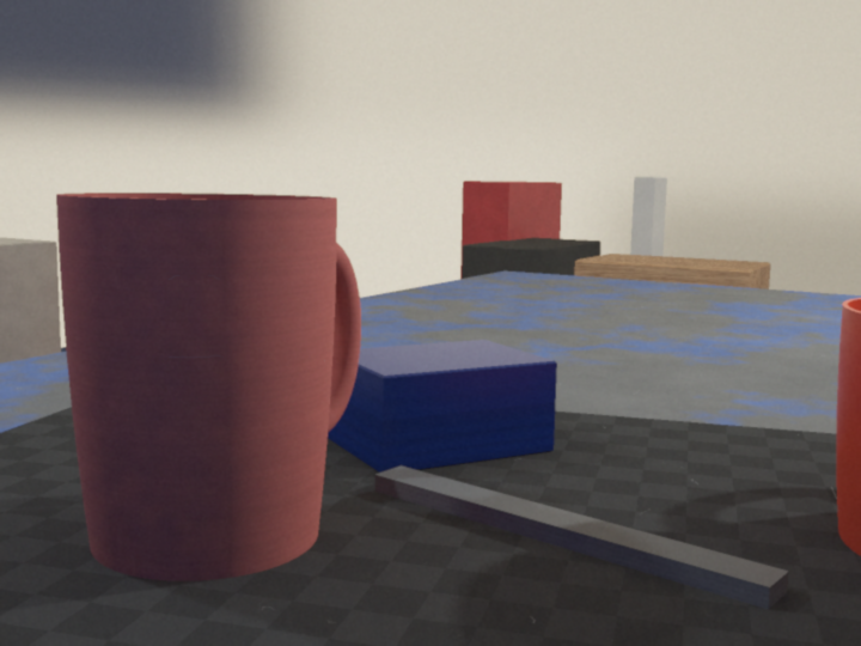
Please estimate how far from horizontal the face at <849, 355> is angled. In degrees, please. 89
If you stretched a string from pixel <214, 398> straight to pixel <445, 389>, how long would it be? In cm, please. 12.9
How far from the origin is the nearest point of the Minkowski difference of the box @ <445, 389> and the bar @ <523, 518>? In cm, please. 0.9
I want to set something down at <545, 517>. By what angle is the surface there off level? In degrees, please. 2
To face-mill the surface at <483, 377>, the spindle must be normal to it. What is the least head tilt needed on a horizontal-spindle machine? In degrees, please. 0
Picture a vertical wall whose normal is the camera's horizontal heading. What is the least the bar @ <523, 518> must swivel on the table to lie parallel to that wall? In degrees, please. 40
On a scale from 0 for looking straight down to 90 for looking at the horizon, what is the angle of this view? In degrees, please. 81
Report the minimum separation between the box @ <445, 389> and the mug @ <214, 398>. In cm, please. 1.2
